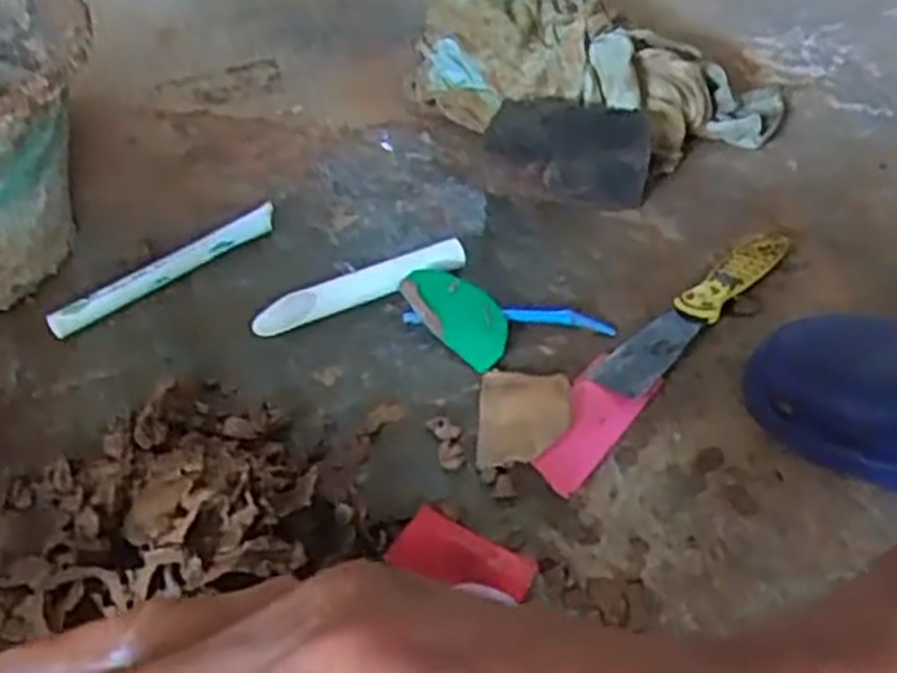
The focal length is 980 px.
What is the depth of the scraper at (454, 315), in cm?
64.6
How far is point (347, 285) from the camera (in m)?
0.66
